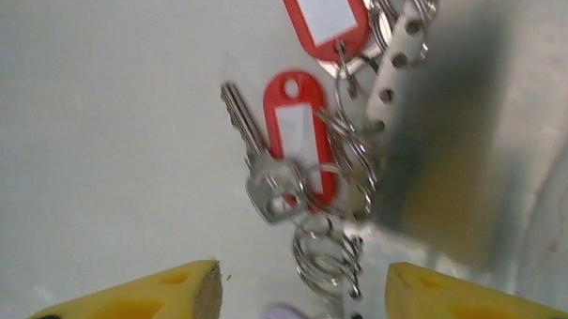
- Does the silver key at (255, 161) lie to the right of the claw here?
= no
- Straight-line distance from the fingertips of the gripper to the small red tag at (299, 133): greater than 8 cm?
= no
